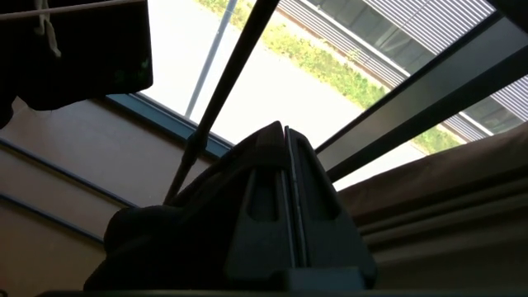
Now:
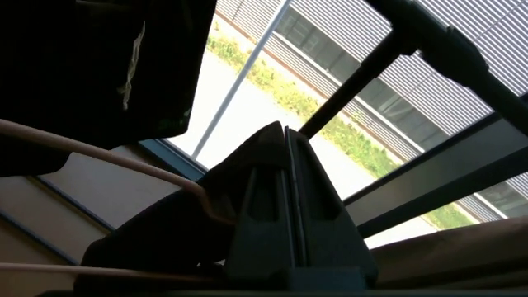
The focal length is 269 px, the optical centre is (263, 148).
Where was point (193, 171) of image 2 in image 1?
[188, 130]
